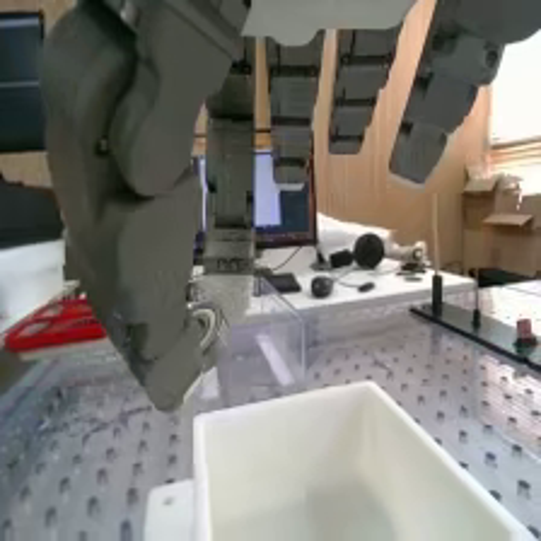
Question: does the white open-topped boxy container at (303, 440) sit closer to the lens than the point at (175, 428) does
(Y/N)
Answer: Y

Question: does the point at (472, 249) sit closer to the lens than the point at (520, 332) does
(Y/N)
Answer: N

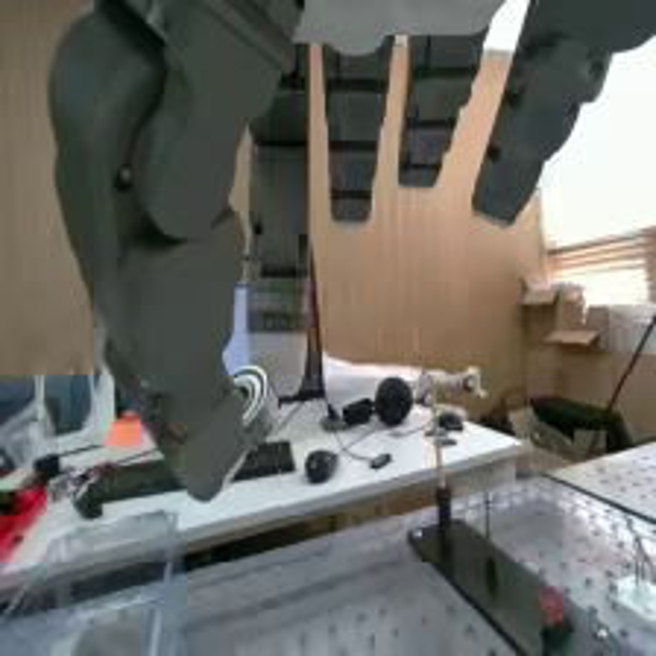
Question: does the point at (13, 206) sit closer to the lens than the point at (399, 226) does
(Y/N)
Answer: Y

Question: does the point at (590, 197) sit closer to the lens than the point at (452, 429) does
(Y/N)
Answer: N

